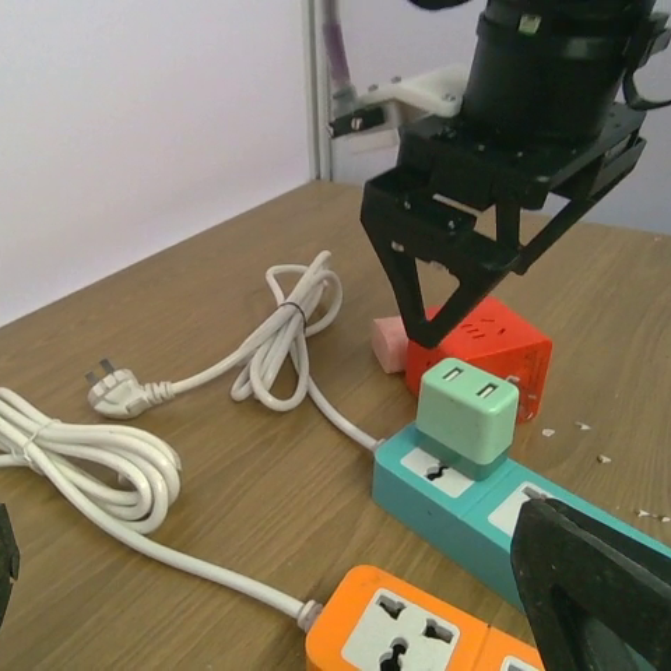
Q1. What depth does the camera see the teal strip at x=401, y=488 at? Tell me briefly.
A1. Maybe 269 millimeters.

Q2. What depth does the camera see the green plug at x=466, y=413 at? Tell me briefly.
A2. Maybe 246 millimeters.

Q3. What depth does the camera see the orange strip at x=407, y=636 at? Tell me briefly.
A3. Maybe 202 millimeters.

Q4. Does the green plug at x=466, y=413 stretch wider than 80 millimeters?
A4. No

